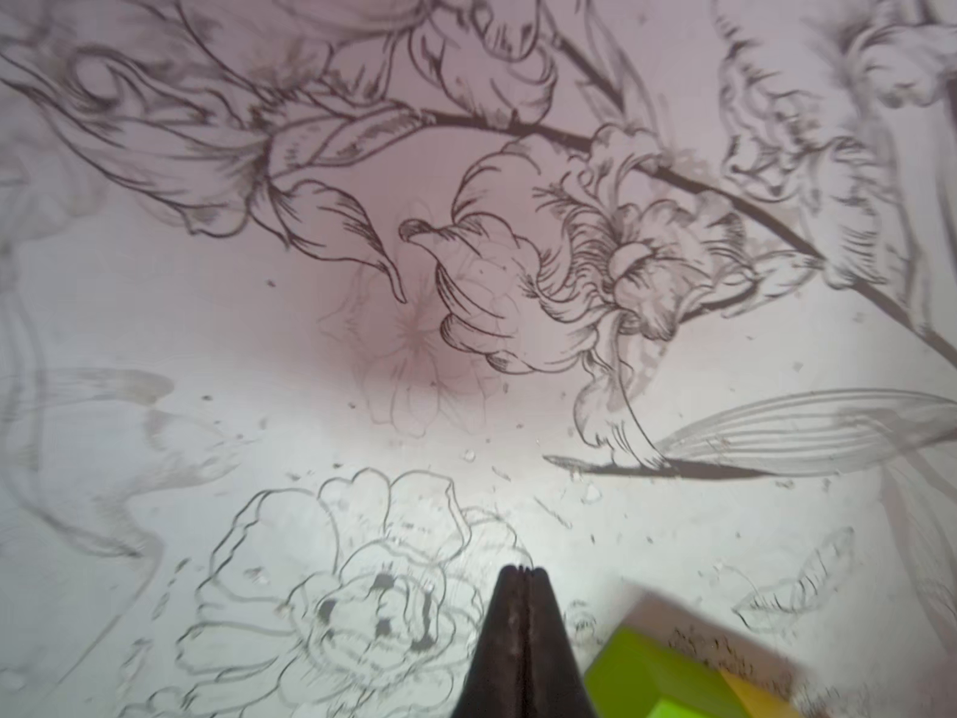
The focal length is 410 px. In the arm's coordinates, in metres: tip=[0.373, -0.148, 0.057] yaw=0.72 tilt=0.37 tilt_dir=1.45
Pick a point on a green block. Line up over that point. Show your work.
Green block: at (656, 692)
Spot straight below the gripper: (488, 489)
Offset right in the image: about 0.052 m
Offset up in the image: about -0.067 m
Image right, in the arm's axes = (cos(yaw), sin(yaw)) = (cos(0.72), sin(0.72)) = (0.752, 0.659)
Image up, in the arm's axes = (-sin(yaw), cos(yaw)) = (-0.659, 0.752)
Move = offset right * image right + offset up * image up = 0.052 * (0.752, 0.659) + (-0.067) * (-0.659, 0.752) = (0.083, -0.016) m
Target = tip + move = (0.373, -0.148) + (0.083, -0.016) = (0.456, -0.164) m
Distance to move = sqrt(0.083^2 + (-0.016)^2) = 0.085 m
Lined up before moving (within 0.02 m)? 0.085 >= 0.02, so no
